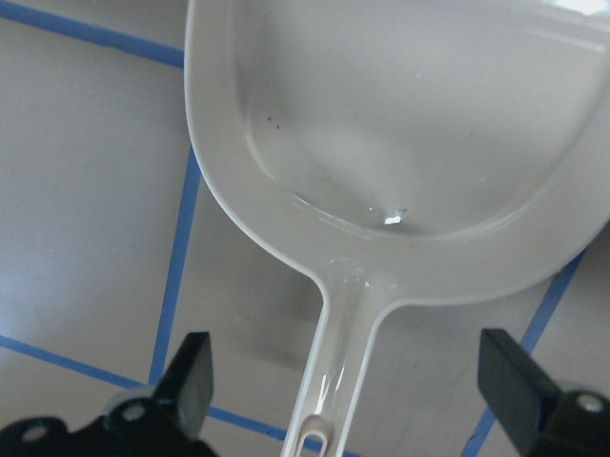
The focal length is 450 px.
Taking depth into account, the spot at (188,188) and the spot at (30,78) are 117 mm apart.
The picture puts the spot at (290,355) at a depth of 314 mm.
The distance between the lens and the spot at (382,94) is 251 mm.
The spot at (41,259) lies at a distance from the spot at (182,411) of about 260 mm.
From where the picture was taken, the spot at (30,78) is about 274 mm away.
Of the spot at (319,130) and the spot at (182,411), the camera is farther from the spot at (319,130).
